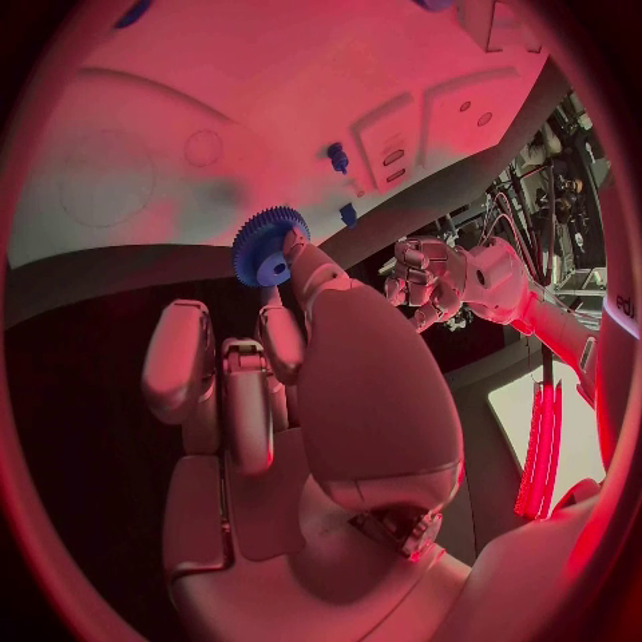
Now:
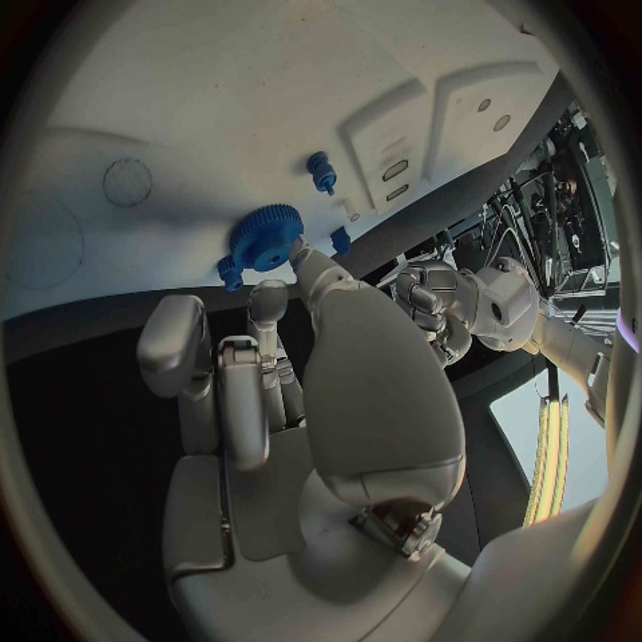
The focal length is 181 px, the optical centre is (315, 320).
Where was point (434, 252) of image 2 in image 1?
[436, 237]
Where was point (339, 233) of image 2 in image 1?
[347, 208]
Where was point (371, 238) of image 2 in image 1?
[374, 216]
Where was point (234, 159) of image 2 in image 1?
[279, 144]
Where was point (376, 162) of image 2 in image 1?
[378, 151]
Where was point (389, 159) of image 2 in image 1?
[388, 149]
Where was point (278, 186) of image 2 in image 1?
[305, 166]
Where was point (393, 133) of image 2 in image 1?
[391, 130]
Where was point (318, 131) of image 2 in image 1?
[337, 129]
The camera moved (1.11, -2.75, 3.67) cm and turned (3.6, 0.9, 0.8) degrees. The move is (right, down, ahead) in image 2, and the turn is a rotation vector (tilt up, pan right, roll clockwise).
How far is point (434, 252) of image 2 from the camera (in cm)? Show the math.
Same point in image 1: (436, 237)
Lens distortion: too large to triangulate
Depth by eye ≈ 127.9 cm
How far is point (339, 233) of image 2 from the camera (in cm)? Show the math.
Same point in image 1: (347, 208)
Lens distortion: too large to triangulate
Depth by eye ≈ 19.2 cm
